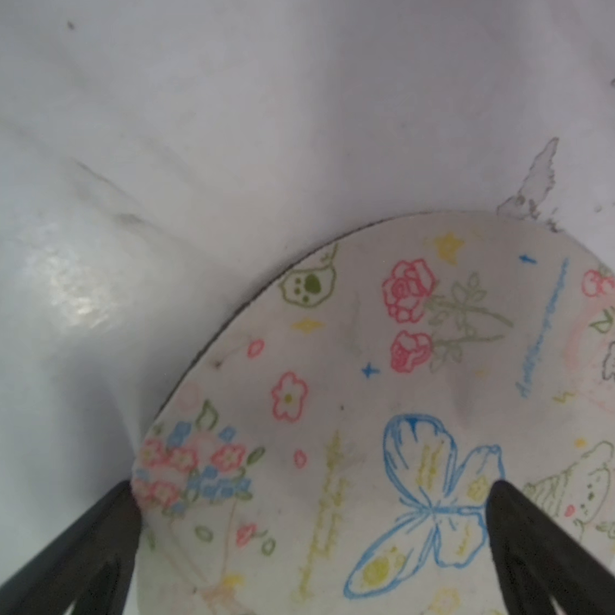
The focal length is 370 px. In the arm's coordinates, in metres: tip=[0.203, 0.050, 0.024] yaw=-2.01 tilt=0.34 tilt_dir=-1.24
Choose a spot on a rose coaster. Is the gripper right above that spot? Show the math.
Rose coaster: at (441, 361)
Spot straight below the gripper: (316, 484)
Error right in the image ≈ 0.037 m
Error up in the image ≈ 0.030 m
Image right, in the arm's axes = (cos(yaw), sin(yaw)) = (cos(-2.01), sin(-2.01)) = (-0.425, -0.905)
Image up, in the arm's axes = (-sin(yaw), cos(yaw)) = (0.905, -0.425)
Move = error right · image right + error up · image up = 0.037 · (-0.425, -0.905) + 0.030 · (0.905, -0.425) = (0.011, -0.046) m
Target = tip + move = (0.203, 0.050) + (0.011, -0.046) = (0.214, 0.004) m
Length of the move = √(0.011² + (-0.046)²) = 0.047 m
Lined up (within 0.02 m)? 0.047 ≥ 0.02, so no
